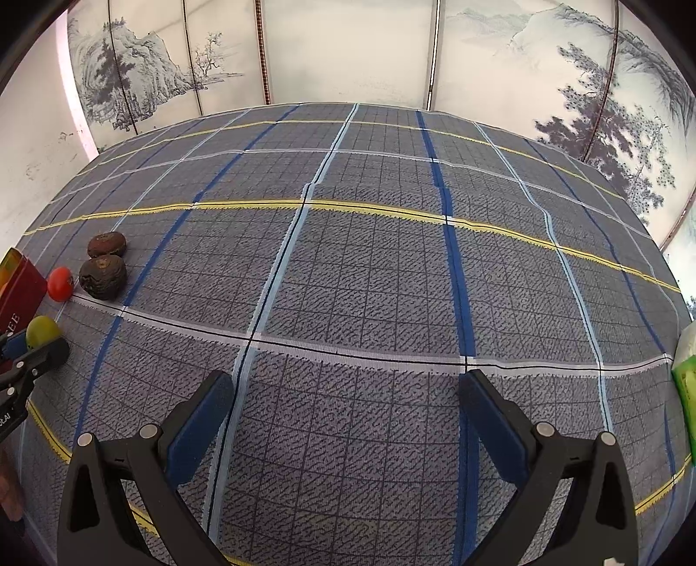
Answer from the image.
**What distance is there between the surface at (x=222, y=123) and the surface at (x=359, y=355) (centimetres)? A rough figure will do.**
46 cm

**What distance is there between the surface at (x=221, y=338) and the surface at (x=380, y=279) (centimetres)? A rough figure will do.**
9 cm

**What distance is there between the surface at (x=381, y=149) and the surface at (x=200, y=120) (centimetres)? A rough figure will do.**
42 cm

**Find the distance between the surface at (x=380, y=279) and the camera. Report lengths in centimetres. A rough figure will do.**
15 cm

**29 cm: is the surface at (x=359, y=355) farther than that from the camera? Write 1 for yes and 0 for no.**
0

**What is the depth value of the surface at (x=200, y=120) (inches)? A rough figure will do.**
16 in

